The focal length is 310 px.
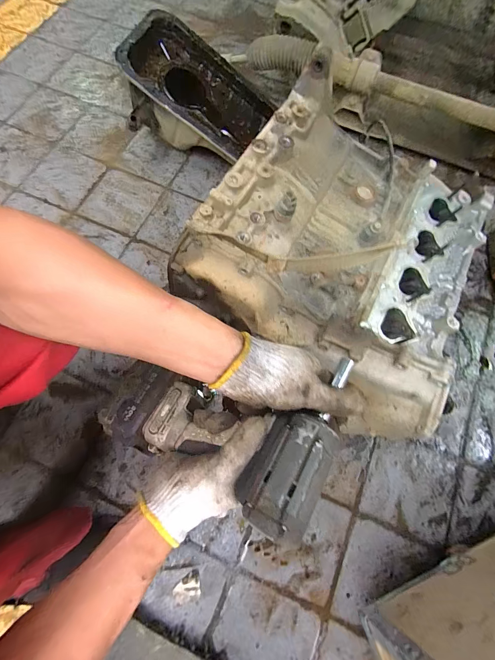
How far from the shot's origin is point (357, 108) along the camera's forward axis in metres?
0.710

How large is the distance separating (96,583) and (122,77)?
111.1 centimetres

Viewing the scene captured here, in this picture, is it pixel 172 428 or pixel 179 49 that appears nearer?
pixel 172 428

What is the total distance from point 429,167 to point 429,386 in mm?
348

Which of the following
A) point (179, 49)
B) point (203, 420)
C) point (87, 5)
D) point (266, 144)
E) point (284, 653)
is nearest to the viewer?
point (203, 420)

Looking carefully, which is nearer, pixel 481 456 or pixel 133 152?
pixel 481 456

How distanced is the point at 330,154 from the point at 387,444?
499 millimetres

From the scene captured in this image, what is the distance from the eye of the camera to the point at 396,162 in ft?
1.571

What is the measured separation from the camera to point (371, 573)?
1.603 ft

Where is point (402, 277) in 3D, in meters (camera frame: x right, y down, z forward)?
(0.219, -0.074, 0.434)

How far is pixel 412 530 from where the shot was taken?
509 millimetres

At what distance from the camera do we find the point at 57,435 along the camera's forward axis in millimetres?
546

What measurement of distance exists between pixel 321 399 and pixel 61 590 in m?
0.299

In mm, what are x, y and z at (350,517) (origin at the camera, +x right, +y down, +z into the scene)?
(174, 317, 516)

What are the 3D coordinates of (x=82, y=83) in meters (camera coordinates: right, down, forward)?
(-0.447, -0.670, 0.830)

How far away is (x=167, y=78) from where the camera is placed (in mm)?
673

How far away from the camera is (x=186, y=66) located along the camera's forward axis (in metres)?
0.686

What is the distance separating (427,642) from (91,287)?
0.495 m

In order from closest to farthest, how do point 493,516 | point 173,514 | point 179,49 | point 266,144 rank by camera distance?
point 173,514 < point 266,144 < point 493,516 < point 179,49

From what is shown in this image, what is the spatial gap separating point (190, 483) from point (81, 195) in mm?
704

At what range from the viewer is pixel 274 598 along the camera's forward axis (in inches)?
18.87

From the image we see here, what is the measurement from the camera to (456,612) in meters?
0.351
